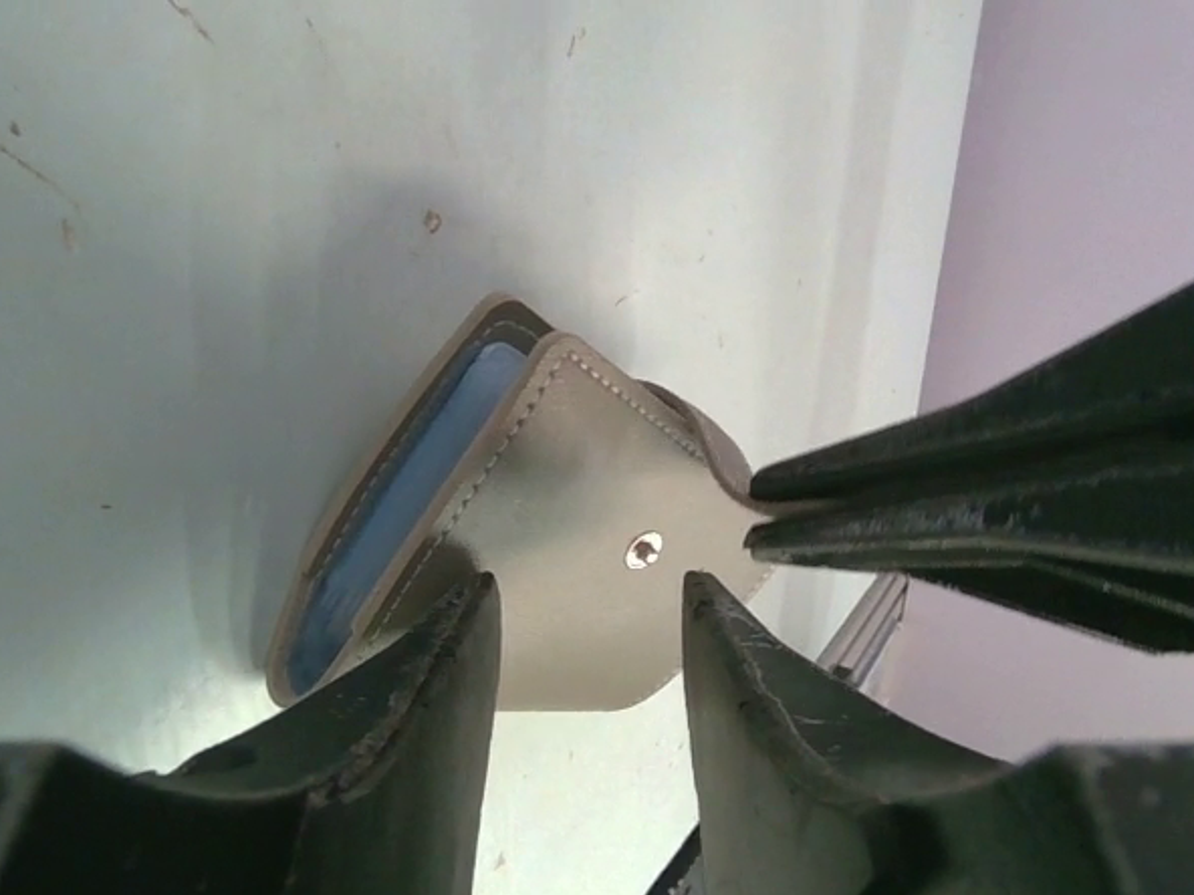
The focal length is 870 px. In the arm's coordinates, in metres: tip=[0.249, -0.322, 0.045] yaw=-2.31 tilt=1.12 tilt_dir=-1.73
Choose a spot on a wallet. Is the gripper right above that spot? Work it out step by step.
Wallet: at (551, 478)
Where the gripper would land: (528, 574)
Error right in the picture: about 0.004 m
Error up in the picture: about 0.017 m
Picture right, in the arm's axes = (cos(yaw), sin(yaw)) = (cos(-2.31), sin(-2.31)) = (-0.674, -0.739)
Picture up, in the arm's axes = (-sin(yaw), cos(yaw)) = (0.739, -0.674)
Move = error right * picture right + error up * picture up = 0.004 * (-0.674, -0.739) + 0.017 * (0.739, -0.674) = (0.010, -0.014) m
Goal = tip + move = (0.249, -0.322) + (0.010, -0.014) = (0.259, -0.336) m
Length of the move = sqrt(0.010^2 + (-0.014)^2) = 0.017 m
Lined up (within 0.02 m)? 0.017 < 0.02, so yes
